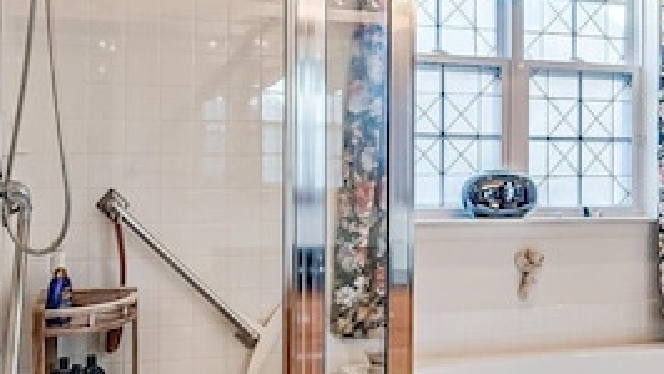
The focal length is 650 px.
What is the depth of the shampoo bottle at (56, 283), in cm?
177.5
